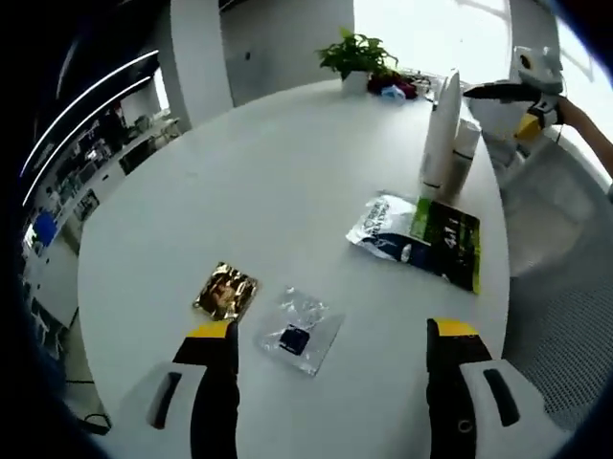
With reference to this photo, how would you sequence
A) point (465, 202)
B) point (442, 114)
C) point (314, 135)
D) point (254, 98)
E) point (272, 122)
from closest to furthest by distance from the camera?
point (442, 114) < point (465, 202) < point (314, 135) < point (272, 122) < point (254, 98)

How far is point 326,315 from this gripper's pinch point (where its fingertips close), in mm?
50

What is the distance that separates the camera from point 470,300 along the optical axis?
0.161 metres

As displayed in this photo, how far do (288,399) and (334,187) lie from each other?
0.263 meters

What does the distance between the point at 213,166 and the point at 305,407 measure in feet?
1.492

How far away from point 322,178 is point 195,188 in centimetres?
24.9

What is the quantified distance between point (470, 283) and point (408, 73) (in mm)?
1676

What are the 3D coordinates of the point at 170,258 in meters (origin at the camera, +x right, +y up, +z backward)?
(-0.218, -0.032, -0.220)

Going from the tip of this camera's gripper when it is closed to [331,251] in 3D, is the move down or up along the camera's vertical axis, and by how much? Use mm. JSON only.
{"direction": "up", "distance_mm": 34}

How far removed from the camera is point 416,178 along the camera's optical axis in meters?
0.296

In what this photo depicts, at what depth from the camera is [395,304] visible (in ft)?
0.560

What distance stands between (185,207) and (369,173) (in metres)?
0.320

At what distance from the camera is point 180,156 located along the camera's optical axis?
476 mm

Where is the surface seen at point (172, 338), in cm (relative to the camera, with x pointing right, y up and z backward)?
(-16.5, -11.1, -14.9)

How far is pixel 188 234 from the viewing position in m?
0.247

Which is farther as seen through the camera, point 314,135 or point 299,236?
point 314,135

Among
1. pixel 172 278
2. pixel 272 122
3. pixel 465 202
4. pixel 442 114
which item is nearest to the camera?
pixel 442 114

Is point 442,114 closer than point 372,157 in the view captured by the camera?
Yes

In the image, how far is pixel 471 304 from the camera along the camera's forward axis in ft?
0.519

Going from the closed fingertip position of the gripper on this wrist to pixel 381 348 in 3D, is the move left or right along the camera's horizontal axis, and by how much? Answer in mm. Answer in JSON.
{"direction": "right", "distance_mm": 48}

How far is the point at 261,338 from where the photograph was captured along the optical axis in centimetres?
15.6

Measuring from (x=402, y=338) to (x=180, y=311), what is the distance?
0.751 ft

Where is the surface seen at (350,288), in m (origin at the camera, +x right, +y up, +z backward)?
(0.022, -0.049, -0.186)

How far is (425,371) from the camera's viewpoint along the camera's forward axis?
0.415ft

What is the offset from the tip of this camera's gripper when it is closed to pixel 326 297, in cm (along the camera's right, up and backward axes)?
(0.2, -0.7, -5.6)

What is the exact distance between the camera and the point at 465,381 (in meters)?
0.047

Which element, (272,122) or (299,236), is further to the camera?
(272,122)
